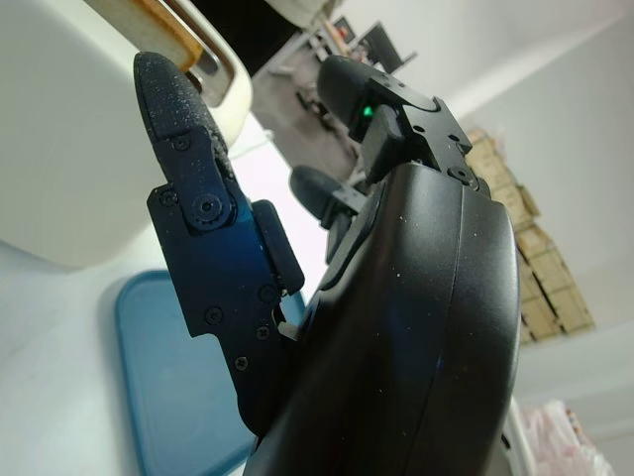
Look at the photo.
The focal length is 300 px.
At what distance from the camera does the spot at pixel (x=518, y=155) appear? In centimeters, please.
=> 352.6 centimeters.
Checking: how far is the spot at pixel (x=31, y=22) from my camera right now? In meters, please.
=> 0.101 meters.
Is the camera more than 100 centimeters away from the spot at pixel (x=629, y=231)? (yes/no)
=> Yes.
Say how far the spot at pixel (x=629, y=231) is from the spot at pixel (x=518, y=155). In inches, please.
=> 54.4 inches.
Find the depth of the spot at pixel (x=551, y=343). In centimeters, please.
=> 318.4 centimeters.
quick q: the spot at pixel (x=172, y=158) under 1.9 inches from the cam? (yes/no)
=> No.
